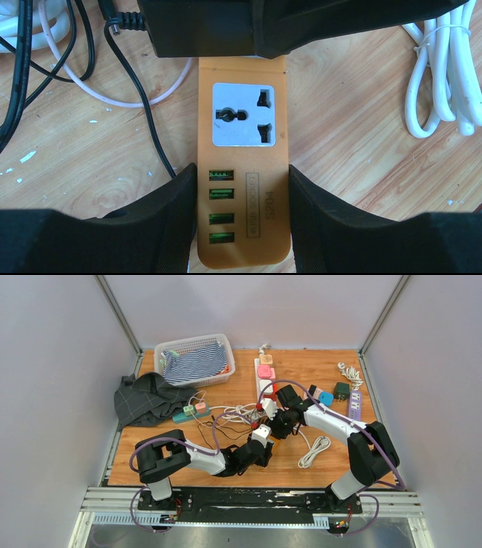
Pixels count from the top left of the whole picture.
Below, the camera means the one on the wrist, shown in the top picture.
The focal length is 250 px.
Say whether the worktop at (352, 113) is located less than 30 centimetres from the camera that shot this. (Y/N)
Y
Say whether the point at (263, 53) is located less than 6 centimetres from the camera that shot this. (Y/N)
N
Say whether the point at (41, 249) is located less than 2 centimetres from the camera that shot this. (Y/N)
N
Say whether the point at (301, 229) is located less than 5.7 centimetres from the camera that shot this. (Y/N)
N
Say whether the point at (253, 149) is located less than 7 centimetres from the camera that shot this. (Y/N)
N
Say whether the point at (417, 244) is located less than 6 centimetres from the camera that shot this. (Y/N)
Y
